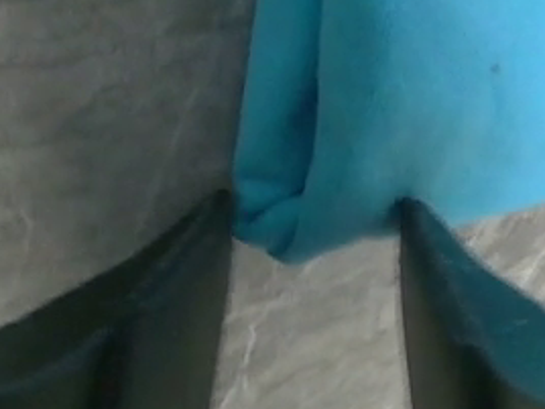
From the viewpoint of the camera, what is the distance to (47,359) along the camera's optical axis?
0.258 ft

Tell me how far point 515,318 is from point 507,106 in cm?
6.3

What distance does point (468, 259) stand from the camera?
0.110 metres

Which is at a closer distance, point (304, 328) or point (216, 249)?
point (216, 249)

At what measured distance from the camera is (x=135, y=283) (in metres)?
0.103

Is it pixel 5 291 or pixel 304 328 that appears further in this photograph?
pixel 304 328

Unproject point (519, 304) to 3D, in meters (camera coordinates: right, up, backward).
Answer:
(0.030, -0.012, -0.094)

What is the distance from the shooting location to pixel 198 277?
0.394ft

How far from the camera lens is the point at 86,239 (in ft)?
0.478

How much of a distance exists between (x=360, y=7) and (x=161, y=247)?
4.8cm

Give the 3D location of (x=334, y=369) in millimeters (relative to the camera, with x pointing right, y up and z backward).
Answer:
(16, -40, -201)

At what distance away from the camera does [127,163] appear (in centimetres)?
14.0

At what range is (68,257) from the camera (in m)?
0.147

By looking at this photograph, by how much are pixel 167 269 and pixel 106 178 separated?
3.7cm

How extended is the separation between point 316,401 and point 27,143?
10.8cm

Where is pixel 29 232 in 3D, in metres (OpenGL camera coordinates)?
(-0.041, -0.004, -0.140)

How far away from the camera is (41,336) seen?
0.086 metres

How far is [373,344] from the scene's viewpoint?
202 millimetres

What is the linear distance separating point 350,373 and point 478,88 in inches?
3.68

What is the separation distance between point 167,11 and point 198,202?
40 mm
